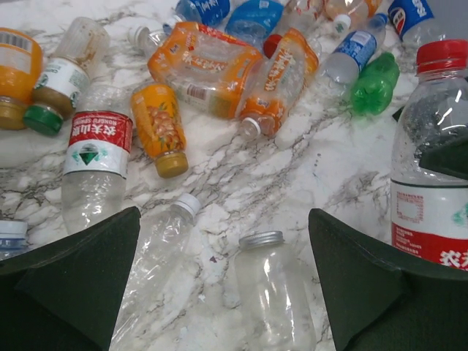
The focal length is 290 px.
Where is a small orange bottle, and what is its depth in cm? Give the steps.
Location: (160, 128)
Edges: (149, 85), (172, 176)
Size in pixels = √((172 − 149)² + (176 − 85)²) = 94 px
Physical size ≈ 11.8 cm
Depth = focal length × physical size ÷ size in pixels = 290 × 11.8 ÷ 94 = 36.4 cm
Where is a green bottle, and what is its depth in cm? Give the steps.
Location: (374, 84)
Edges: (359, 76), (393, 94)
Size in pixels = √((393 − 359)² + (94 − 76)²) = 38 px
Physical size ≈ 5.9 cm
Depth = focal length × physical size ÷ size in pixels = 290 × 5.9 ÷ 38 = 45.0 cm
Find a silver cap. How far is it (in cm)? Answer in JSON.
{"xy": [262, 239], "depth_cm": 31.5}
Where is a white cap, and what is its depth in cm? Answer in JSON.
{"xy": [189, 203], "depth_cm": 34.6}
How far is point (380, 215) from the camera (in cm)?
42.4
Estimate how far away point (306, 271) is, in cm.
37.3
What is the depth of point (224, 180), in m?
0.399
